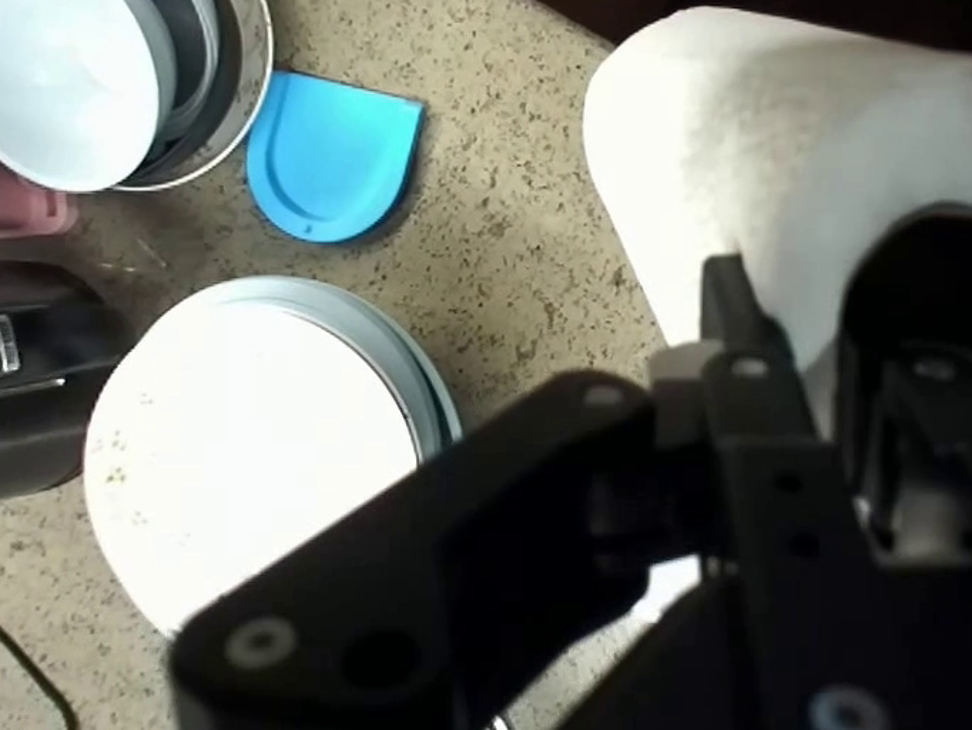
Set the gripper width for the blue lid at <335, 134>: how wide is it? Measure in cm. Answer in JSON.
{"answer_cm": 10.8}

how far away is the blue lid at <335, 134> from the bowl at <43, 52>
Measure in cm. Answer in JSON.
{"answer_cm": 17.6}

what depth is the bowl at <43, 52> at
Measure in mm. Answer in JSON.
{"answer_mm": 629}

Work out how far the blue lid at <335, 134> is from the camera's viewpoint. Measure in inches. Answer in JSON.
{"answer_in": 26.4}

